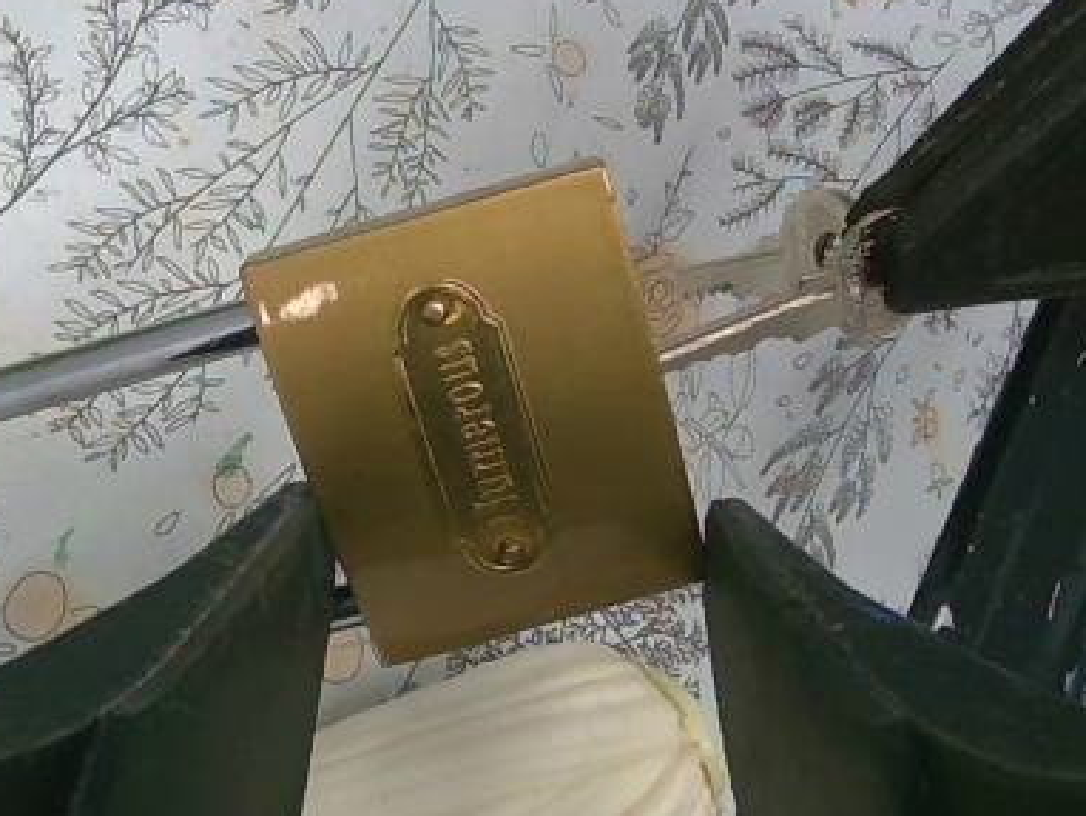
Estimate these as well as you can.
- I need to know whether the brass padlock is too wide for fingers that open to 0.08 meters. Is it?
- No
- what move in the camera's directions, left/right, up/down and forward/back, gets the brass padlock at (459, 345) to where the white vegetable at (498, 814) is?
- 0.003 meters to the right / 0.083 meters down / 0.071 meters forward
